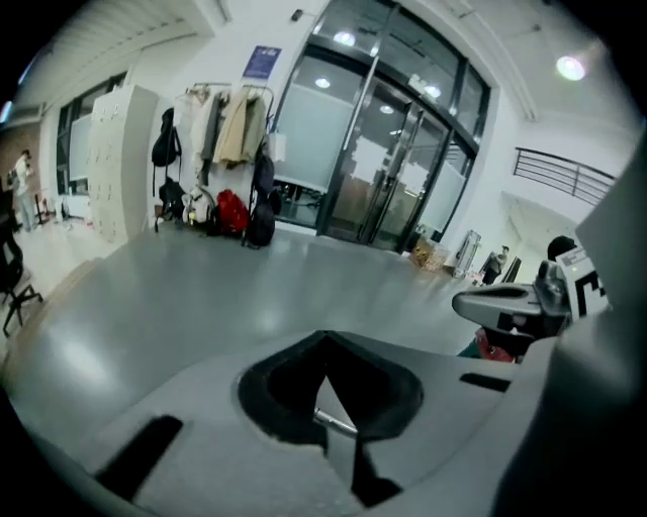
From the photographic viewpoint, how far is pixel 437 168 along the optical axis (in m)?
2.081

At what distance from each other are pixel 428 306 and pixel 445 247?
5.675ft

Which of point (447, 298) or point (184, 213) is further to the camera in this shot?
point (447, 298)

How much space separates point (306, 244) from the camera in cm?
193.0

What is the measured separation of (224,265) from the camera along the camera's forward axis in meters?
1.127

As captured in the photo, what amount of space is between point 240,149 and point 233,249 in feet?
2.931

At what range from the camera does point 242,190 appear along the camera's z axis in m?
1.552

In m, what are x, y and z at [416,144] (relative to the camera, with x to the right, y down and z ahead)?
(1.465, -1.755, 1.876)

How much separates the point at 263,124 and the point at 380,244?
245.9 cm

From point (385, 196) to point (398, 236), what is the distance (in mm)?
846

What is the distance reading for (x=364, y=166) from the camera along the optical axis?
196.5 cm

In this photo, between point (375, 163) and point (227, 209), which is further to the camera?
point (375, 163)

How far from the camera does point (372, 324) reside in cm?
105.7

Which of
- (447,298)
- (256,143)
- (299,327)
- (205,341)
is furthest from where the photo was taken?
(447,298)

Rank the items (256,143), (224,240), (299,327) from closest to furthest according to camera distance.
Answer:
(299,327) < (256,143) < (224,240)

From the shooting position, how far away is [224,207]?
1.227m

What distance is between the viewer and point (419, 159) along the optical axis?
1.998 metres

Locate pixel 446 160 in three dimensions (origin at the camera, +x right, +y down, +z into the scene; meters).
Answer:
(2.260, -1.763, 2.074)

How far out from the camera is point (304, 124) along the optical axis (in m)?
1.594

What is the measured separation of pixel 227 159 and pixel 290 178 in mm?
1035

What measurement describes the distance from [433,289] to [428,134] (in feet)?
8.096

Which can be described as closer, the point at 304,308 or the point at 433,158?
the point at 304,308

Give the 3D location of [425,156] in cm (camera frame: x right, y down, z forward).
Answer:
(168.2, -165.2, 197.9)
